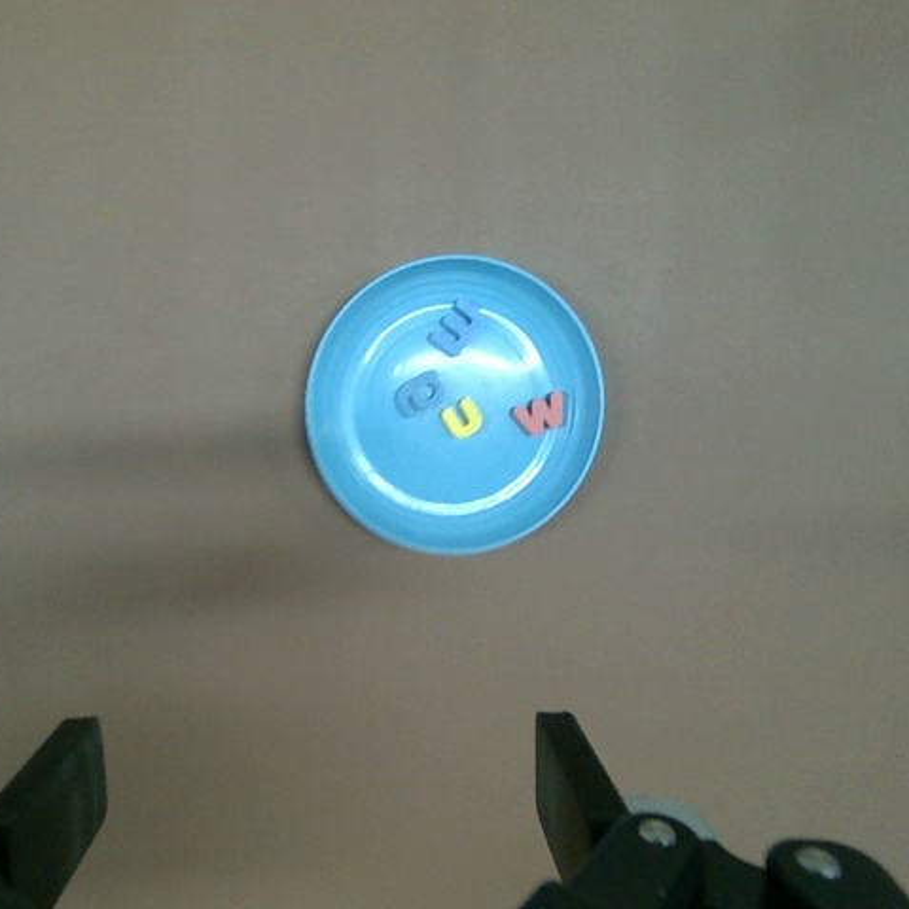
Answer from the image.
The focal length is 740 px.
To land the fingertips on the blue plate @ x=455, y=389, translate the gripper 7.2 centimetres right, 6.7 centimetres up and 34.6 centimetres forward.
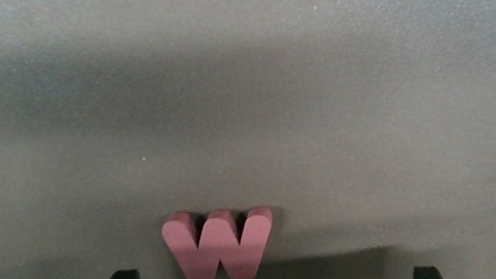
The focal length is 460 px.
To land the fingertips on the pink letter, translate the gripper 2.5 centimetres left, 1.3 centimetres up and 1.3 centimetres back.
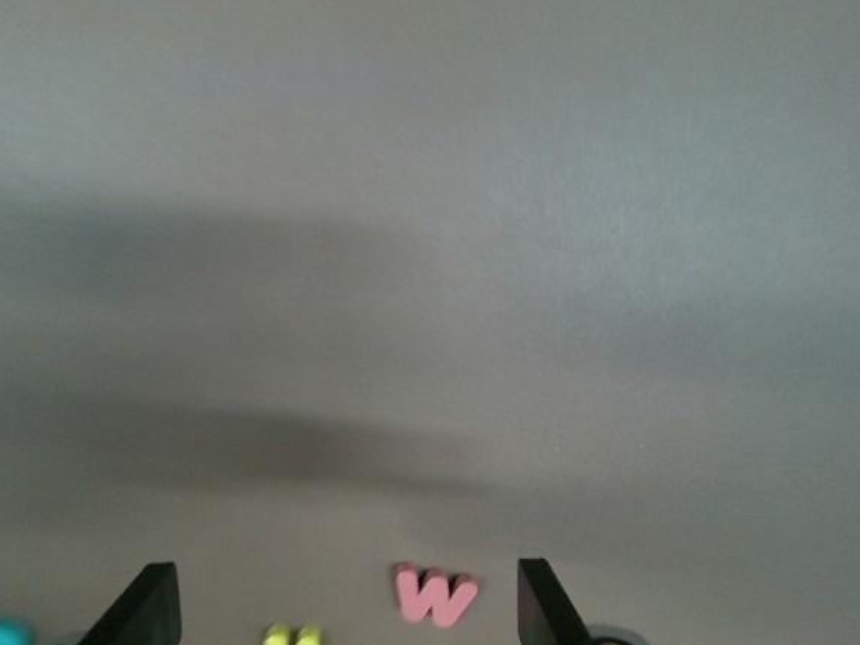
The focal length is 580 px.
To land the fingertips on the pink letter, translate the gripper 3.3 centimetres right, 5.5 centimetres down and 8.2 centimetres forward.
